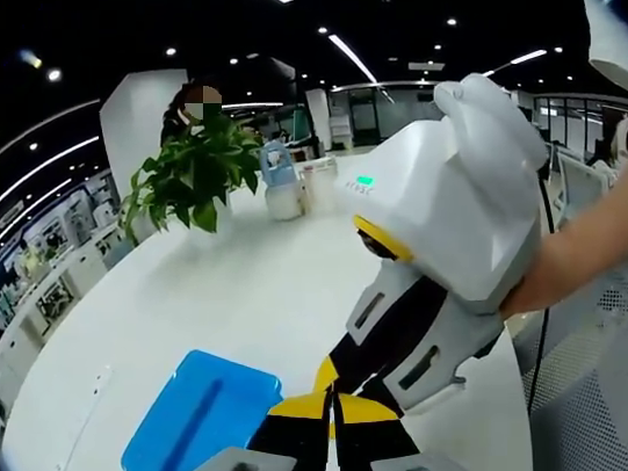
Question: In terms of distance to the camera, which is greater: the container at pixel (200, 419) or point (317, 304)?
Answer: point (317, 304)

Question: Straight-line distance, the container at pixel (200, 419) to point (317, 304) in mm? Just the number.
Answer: 222

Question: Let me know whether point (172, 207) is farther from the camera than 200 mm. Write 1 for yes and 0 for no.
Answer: 1

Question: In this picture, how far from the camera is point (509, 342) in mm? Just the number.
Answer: 194

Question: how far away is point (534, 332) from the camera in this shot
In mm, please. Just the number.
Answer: 171

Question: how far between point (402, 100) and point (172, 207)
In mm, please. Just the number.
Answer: 5777

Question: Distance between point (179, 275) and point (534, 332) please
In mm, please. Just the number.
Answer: 664

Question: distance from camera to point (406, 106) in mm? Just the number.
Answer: 4822

